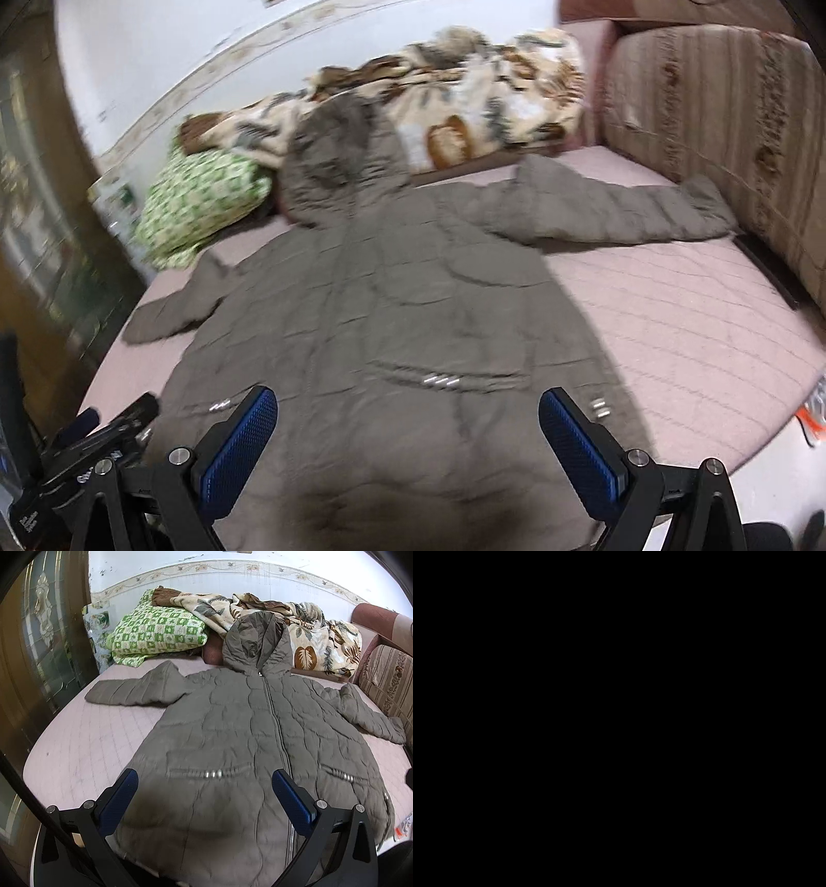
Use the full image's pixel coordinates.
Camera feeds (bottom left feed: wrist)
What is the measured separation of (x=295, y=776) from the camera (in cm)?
21.0

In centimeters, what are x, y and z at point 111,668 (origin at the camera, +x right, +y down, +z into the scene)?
(-49.9, -28.9, 69.2)

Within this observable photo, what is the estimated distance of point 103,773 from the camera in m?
0.25

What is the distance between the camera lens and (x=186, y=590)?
69.9 centimetres

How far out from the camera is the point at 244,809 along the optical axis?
0.593 ft

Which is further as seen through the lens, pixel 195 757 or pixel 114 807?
pixel 195 757

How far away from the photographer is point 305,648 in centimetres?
54.1

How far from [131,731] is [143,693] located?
0.13 m

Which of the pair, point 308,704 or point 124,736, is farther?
point 308,704

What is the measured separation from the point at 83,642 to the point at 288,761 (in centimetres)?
125.8

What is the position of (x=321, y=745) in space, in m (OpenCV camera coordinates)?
(0.232, 0.045, 0.254)

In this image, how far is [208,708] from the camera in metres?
0.36

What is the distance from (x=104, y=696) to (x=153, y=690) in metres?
0.21

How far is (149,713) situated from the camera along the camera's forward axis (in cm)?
39.6

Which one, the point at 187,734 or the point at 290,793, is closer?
the point at 290,793

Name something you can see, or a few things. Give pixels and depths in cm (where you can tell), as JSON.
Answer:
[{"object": "pink mattress", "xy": [77, 745], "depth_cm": 30.6}, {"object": "large grey-brown quilted hooded jacket", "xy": [232, 732], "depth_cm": 29.8}, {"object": "pocket zipper", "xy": [212, 773], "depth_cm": 23.0}, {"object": "dark wooden door", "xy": [38, 654]}, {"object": "leaf-patterned blanket", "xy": [309, 636], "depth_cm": 52.9}, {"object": "green checked pillow", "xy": [154, 628], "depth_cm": 56.3}]

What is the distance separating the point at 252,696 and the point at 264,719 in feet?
0.31

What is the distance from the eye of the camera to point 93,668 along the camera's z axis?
87.7cm
